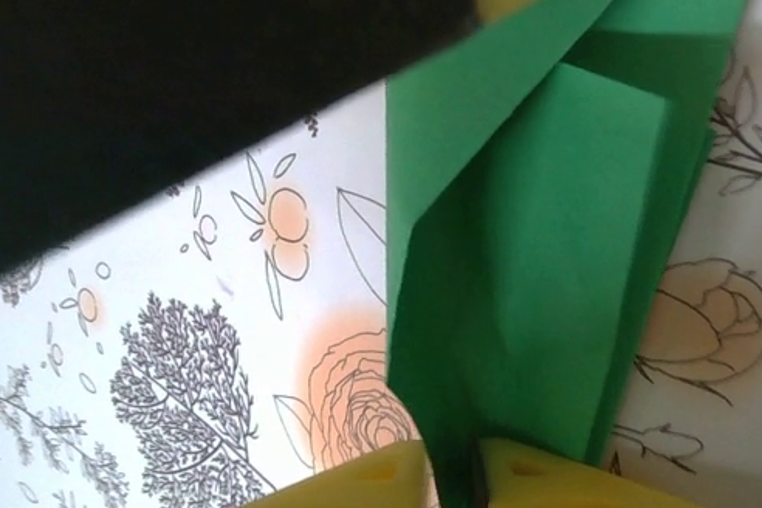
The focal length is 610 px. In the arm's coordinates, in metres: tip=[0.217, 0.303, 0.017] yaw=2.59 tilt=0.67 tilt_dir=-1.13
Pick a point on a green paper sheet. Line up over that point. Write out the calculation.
Green paper sheet: pixel (542, 172)
Spot straight below the gripper: (453, 465)
Offset right in the image ≈ 0.016 m
Offset up in the image ≈ 0.044 m
Image right, in the arm's axes = (cos(yaw), sin(yaw)) = (cos(2.59), sin(2.59)) = (-0.852, 0.524)
Image up, in the arm's axes = (-sin(yaw), cos(yaw)) = (-0.524, -0.852)
Move = offset right × image right + offset up × image up = 0.016 × (-0.852, 0.524) + 0.044 × (-0.524, -0.852) = (-0.037, -0.029) m
New position = tip + move = (0.217, 0.303) + (-0.037, -0.029) = (0.180, 0.274) m
Length of the move = √((-0.037)² + (-0.029)²) = 0.047 m
Lined up already (within 0.02 m)? 0.047 ≥ 0.02, so no
